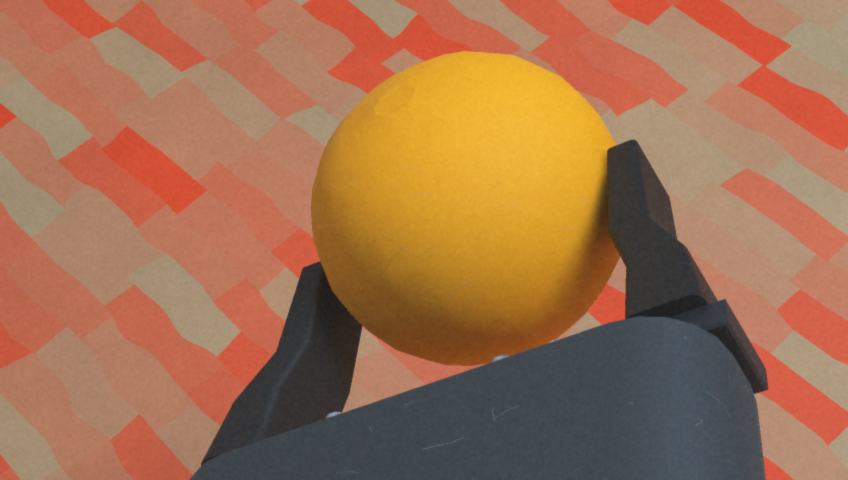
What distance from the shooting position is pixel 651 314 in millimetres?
242

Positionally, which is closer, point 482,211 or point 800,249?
point 482,211

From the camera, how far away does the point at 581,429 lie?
0.218m

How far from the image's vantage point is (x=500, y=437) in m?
0.226

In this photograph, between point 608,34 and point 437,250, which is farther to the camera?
point 608,34

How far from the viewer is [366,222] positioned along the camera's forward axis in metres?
0.280

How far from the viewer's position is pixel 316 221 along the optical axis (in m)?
0.294

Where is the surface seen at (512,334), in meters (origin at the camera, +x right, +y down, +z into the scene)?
(0.018, 0.019, 0.285)

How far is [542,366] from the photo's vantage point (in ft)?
0.766

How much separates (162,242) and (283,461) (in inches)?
12.93

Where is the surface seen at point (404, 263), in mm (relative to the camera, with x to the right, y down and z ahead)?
(-4, 5, 277)

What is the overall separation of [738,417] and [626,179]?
2.62 inches

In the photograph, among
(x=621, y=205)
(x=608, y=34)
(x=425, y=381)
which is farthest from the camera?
(x=608, y=34)

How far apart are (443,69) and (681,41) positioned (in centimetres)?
34.1

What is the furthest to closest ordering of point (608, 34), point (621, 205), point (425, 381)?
point (608, 34), point (425, 381), point (621, 205)

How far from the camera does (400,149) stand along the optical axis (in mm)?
279

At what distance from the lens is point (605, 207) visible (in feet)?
0.935

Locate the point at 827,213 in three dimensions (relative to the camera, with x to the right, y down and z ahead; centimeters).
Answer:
(15.4, -1.0, 54.8)

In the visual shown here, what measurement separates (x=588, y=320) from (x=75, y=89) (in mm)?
253

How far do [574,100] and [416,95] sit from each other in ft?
0.106

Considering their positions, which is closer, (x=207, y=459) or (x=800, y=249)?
(x=207, y=459)

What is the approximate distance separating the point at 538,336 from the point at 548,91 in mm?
49

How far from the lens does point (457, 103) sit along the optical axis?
0.280 meters
